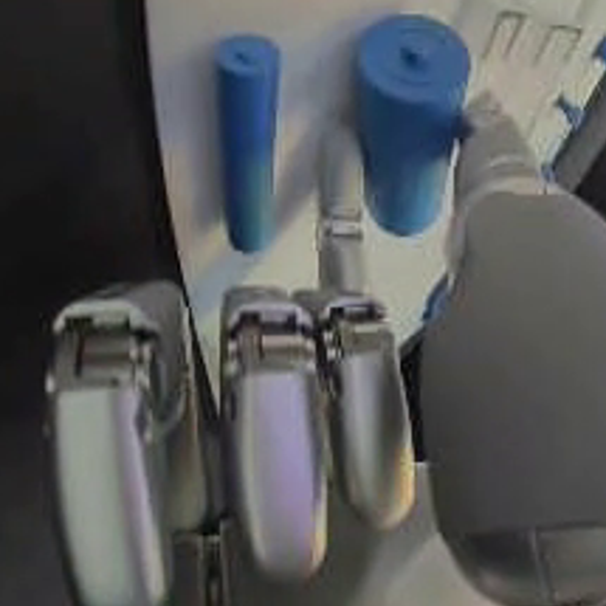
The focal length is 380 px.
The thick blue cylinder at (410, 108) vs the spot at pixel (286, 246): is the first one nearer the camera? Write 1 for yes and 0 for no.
1

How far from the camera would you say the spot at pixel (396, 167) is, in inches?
Depth: 4.5 inches.

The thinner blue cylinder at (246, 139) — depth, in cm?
8.6 centimetres or so.

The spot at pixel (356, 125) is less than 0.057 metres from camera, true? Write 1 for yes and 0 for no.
0

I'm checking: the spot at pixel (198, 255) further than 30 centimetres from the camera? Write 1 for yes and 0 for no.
0

